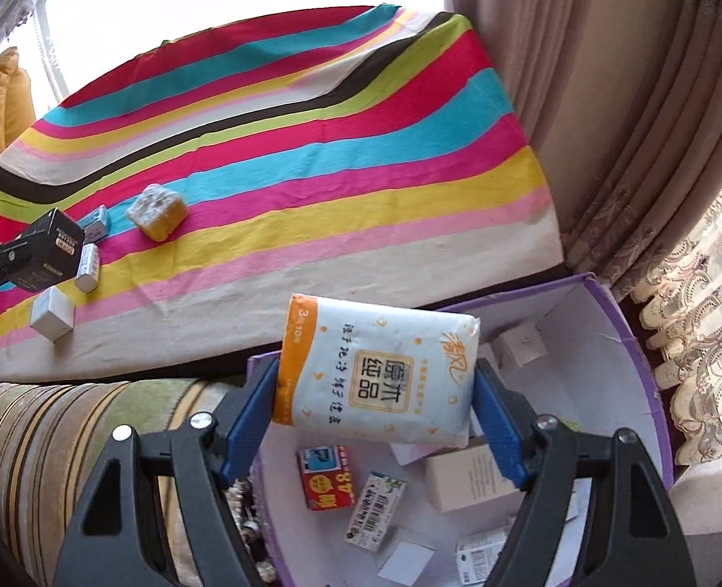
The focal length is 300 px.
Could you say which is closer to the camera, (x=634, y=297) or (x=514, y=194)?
(x=514, y=194)

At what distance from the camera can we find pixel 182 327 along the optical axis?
207mm

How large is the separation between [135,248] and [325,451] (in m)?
0.271

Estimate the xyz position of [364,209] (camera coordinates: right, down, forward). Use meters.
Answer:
(0.003, -0.075, 0.264)

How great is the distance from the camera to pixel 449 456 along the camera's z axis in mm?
209

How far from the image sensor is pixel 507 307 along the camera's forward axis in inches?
9.11

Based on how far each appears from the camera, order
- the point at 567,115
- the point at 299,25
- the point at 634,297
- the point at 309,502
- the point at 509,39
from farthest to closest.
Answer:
the point at 634,297 > the point at 567,115 > the point at 299,25 > the point at 509,39 > the point at 309,502

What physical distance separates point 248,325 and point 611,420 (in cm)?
34.7

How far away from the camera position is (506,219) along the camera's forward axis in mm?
259

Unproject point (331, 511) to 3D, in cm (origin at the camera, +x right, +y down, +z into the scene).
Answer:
(-2.9, 19.7, 22.0)

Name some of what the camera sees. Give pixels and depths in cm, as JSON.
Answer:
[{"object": "open purple box", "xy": [588, 342], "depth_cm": 23.5}]

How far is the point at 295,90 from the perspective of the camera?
1.384 feet

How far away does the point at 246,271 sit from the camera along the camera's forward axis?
0.231 metres

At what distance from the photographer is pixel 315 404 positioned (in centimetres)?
10.1

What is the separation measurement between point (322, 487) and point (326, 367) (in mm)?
180

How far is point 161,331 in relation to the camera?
204mm

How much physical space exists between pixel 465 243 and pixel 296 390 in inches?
7.73

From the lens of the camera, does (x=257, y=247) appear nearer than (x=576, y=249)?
Yes
